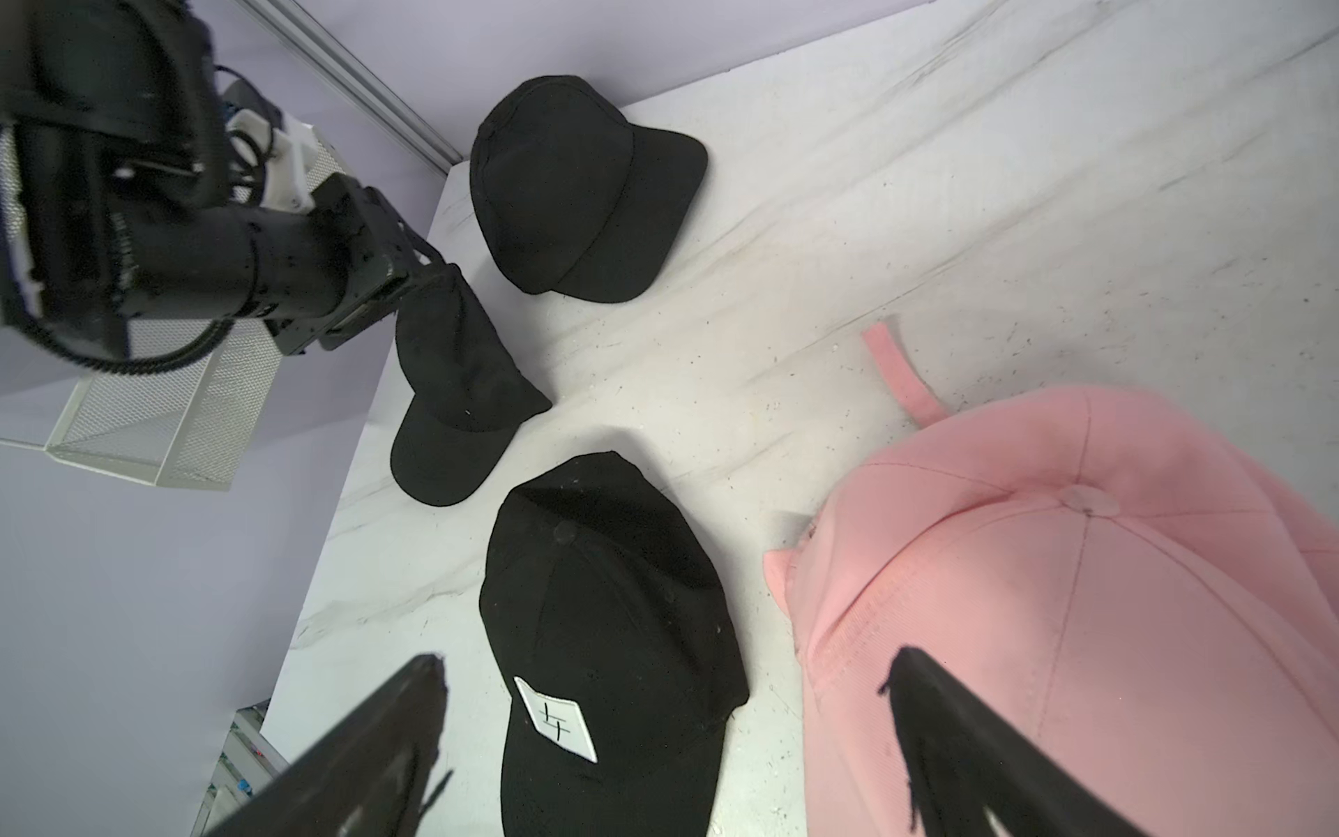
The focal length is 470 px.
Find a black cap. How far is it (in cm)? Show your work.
Position in the image: (583, 184)
Endpoints: (474, 143), (670, 247)
Span in pixels = √((670 − 474)² + (247 − 143)²) = 222 px
Physical span ≈ 21.2 cm
Depth = focal length × physical span / span in pixels = 470 × 21.2 / 222 = 44.9 cm
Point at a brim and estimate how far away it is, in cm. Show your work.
Position in the image: (621, 263)
Endpoints: (595, 301), (677, 133)
Span in pixels = √((677 − 595)² + (301 − 133)²) = 187 px
Physical span ≈ 17.1 cm
Depth = focal length × physical span / span in pixels = 470 × 17.1 / 187 = 43.0 cm
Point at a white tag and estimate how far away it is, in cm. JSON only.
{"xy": [555, 716], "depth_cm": 28.6}
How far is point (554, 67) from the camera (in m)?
0.537
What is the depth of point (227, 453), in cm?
43.3
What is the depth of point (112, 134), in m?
0.187
